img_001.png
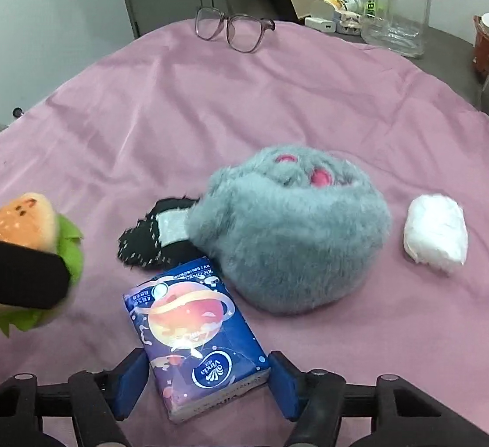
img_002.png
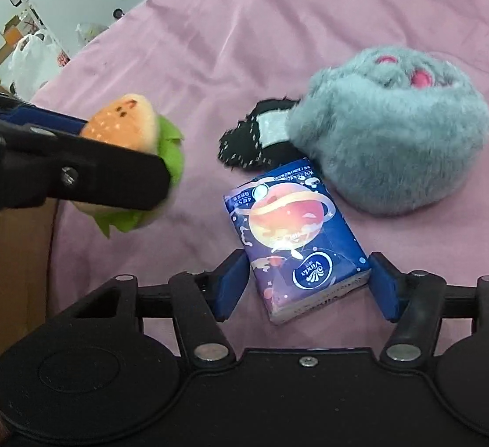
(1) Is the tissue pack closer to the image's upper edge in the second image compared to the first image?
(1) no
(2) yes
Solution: 2
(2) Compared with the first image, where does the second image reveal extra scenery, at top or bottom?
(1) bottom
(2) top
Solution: 1
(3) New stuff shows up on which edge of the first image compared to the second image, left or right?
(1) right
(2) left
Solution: 1
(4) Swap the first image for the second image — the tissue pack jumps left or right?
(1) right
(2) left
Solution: 1
